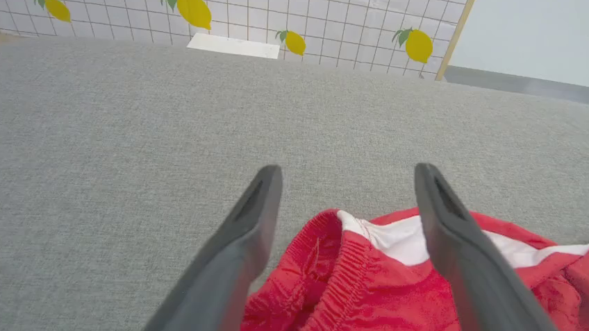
**Question:** Straight-line distance, the spot at pixel (79, 325) to the spot at pixel (465, 70)?
a) 2522 mm
b) 1187 mm
**Answer:** b

**Question:** Tell me which of the spot at pixel (83, 285) and the spot at pixel (438, 105) is more distant from the lens.
a) the spot at pixel (438, 105)
b) the spot at pixel (83, 285)
**Answer:** a

**Question:** Next: the spot at pixel (465, 70) or the spot at pixel (492, 208), which is closer to the camera?
a) the spot at pixel (492, 208)
b) the spot at pixel (465, 70)
**Answer:** a

**Question:** Please compare the spot at pixel (79, 325) and the spot at pixel (428, 89) and say which is nearer to the camera.
a) the spot at pixel (428, 89)
b) the spot at pixel (79, 325)
**Answer:** b

**Question:** For the log: distance between the spot at pixel (438, 105) and the spot at pixel (428, 89)?
a) 27 mm
b) 17 mm
c) 42 mm
d) 66 mm
**Answer:** c

**Question:** is the spot at pixel (231, 45) further away than 400 mm from cam
a) No
b) Yes
**Answer:** b

